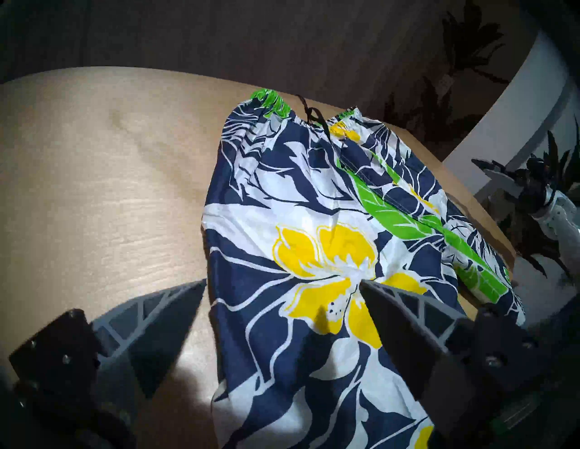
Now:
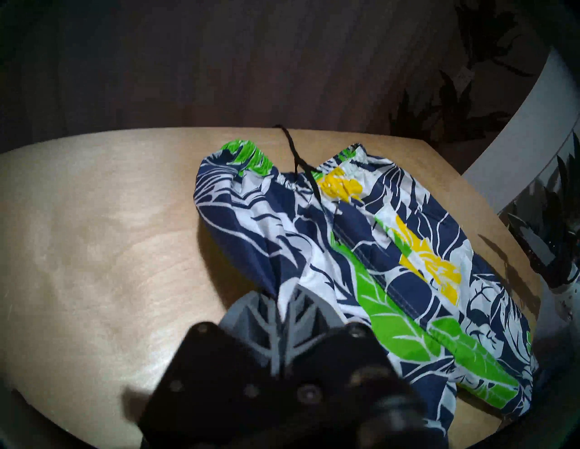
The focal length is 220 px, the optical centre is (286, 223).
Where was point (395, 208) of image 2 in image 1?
[384, 158]
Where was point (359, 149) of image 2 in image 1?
[356, 109]
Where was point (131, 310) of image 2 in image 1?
[203, 163]
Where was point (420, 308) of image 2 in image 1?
[410, 208]
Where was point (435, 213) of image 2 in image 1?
[415, 165]
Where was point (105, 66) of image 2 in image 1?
[130, 38]
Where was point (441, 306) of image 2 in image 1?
[426, 210]
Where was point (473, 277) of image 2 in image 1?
[449, 217]
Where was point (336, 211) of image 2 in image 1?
[343, 145]
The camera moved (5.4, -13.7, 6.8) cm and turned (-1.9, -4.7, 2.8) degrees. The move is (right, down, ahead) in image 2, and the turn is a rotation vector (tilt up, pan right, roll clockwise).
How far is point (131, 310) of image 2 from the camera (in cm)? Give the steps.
Match in image 1: (203, 163)
Lens distortion: too large to triangulate
Depth by eye ≈ 16.1 cm
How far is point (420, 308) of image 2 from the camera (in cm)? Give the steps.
Match in image 1: (410, 208)
Lens distortion: too large to triangulate
Depth by eye ≈ 22.9 cm
